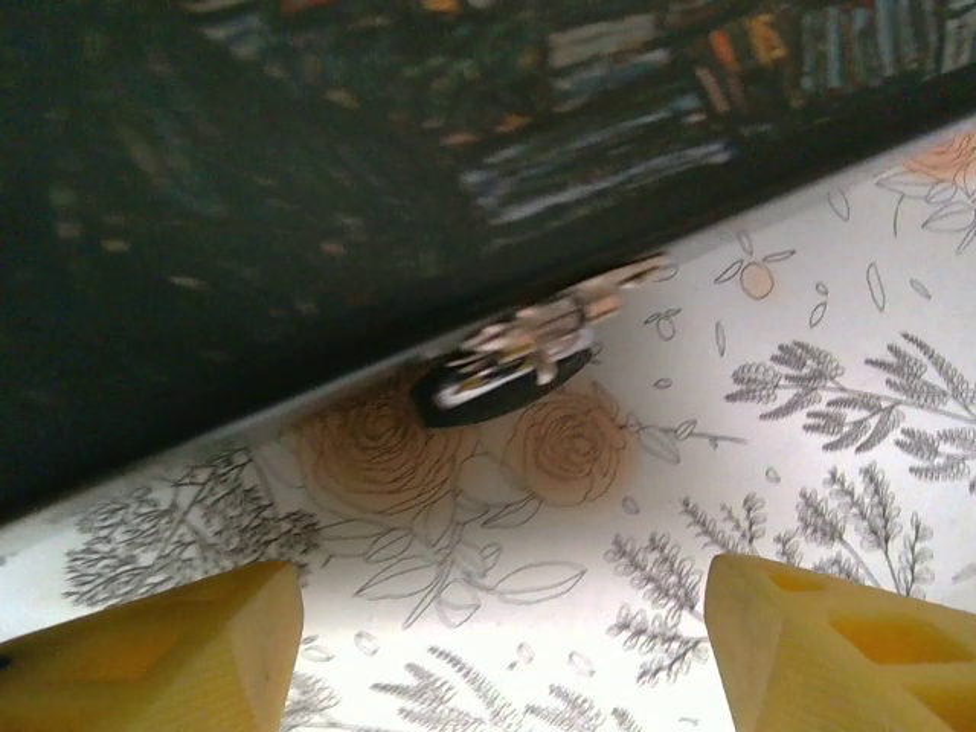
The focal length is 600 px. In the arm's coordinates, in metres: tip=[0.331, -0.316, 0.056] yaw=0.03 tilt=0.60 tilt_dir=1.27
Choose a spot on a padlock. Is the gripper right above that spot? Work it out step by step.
Padlock: at (504, 374)
Going straight down, the gripper lands at: (465, 542)
Offset right in the picture ≈ -0.003 m
Offset up in the picture ≈ 0.032 m
Picture right, in the arm's axes = (cos(yaw), sin(yaw)) = (cos(0.03), sin(0.03)) = (1.000, 0.030)
Picture up, in the arm's axes = (-sin(yaw), cos(yaw)) = (-0.030, 1.000)
Move = offset right × picture right + offset up × picture up = -0.003 × (1.000, 0.030) + 0.032 × (-0.030, 1.000) = (-0.004, 0.032) m
New position = tip + move = (0.331, -0.316) + (-0.004, 0.032) = (0.327, -0.284) m
Distance to move = √((-0.004)² + 0.032²) = 0.032 m
Lined up (within 0.02 m)? 0.032 ≥ 0.02, so no
